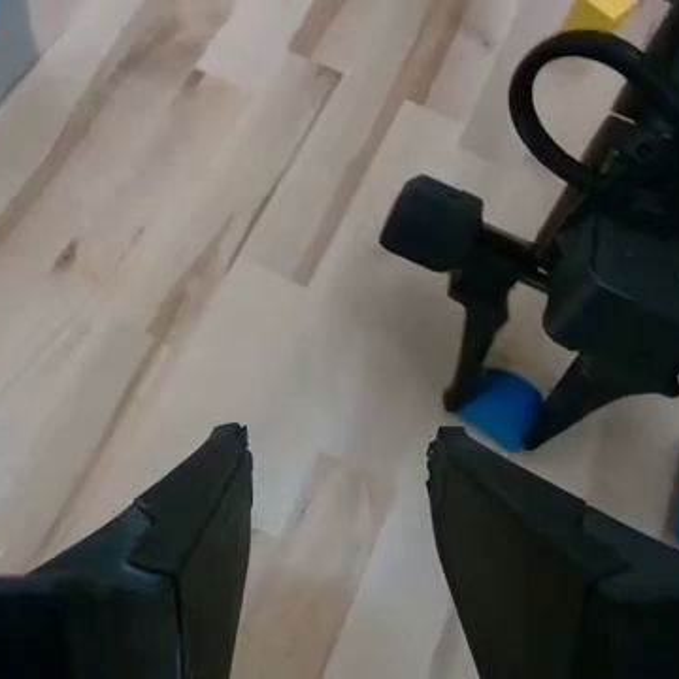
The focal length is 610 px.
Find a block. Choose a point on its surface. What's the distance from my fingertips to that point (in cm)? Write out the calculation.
Where the fingertips would meet: at (342, 452), depth ~ 11.0 cm
Block: at (498, 410), depth ~ 31.9 cm
Forward = object depth - fingertip depth = 31.9 - 11.0 = 20.9 cm
Right of the fingertips ~ 10.1 cm
Down from the fingertips ~ 1.5 cm
Distance = sqrt(forward**2 + right**2 + down**2) = sqrt(20.9**2 + 10.1**2 + 1.5**2) = 23.3 cm
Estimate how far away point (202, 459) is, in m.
0.091
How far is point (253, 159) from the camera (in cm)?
37.3
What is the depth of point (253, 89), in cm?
39.2
